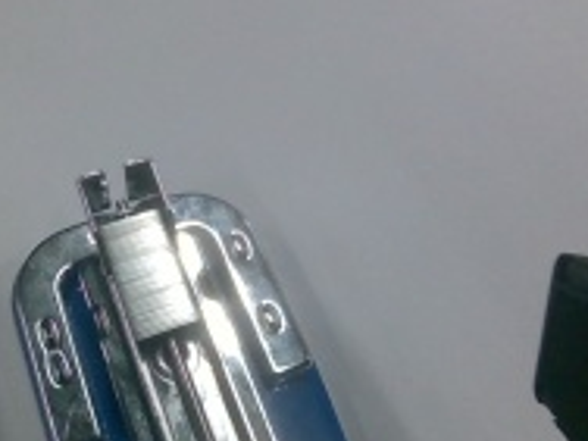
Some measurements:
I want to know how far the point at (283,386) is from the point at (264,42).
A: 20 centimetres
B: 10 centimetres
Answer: B
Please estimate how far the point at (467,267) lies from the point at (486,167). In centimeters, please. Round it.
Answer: 3 centimetres.
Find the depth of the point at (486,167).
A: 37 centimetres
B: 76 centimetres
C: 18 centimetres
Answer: C
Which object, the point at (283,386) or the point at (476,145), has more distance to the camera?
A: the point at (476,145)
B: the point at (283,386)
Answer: A
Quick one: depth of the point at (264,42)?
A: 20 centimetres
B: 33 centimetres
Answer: A
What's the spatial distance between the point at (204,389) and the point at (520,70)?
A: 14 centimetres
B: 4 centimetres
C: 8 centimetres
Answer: A
